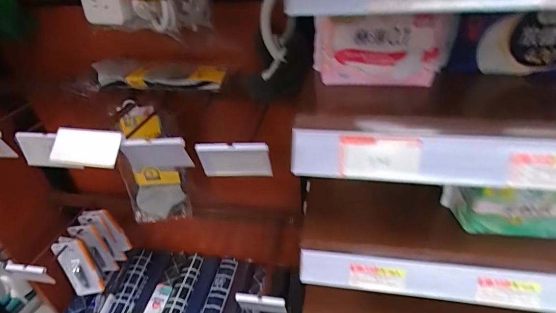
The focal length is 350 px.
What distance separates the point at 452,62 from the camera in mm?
408

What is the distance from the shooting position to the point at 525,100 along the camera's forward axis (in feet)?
1.32

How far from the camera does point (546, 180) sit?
297 millimetres

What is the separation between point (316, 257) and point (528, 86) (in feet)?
1.02

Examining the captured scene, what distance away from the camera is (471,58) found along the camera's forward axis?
39.6cm

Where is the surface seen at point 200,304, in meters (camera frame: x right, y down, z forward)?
(-0.183, 0.350, 0.838)

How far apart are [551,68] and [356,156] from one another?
25.1 centimetres

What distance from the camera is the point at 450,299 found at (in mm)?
410

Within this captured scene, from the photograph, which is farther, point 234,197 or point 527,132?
point 234,197

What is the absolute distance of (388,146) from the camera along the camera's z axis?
0.31 metres

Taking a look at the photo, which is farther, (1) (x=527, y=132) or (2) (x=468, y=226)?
(2) (x=468, y=226)

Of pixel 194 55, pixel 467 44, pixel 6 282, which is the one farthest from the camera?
pixel 6 282

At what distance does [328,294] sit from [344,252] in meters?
0.16

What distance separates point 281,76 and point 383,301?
0.36 m

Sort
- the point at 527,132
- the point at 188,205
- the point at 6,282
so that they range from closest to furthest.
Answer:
the point at 527,132, the point at 188,205, the point at 6,282

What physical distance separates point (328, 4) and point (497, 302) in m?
0.37

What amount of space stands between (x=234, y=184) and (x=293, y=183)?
0.14 m

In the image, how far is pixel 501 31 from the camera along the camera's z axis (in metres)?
0.37

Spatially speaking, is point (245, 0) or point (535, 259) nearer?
point (535, 259)

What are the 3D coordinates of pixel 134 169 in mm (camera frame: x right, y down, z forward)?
(-263, 24, 648)

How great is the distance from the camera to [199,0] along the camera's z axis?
0.43 m

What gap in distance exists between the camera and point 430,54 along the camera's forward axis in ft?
1.23

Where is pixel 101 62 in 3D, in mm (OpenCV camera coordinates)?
(-280, -149, 560)
